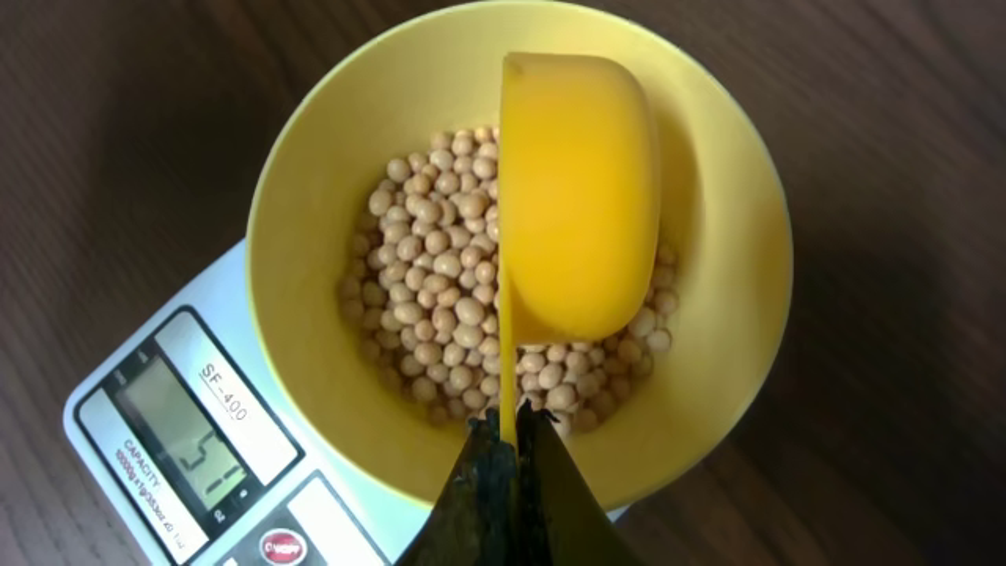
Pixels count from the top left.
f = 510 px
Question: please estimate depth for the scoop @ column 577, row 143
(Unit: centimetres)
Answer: About 9.5 cm.

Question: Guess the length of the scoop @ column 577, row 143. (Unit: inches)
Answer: About 2.4 in.

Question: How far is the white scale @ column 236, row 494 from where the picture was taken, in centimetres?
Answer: About 16.3 cm.

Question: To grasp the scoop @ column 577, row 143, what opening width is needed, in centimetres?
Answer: About 3.1 cm.

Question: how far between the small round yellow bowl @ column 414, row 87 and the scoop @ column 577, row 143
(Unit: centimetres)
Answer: About 6.0 cm.

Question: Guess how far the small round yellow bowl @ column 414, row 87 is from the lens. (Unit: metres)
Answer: About 0.135 m.

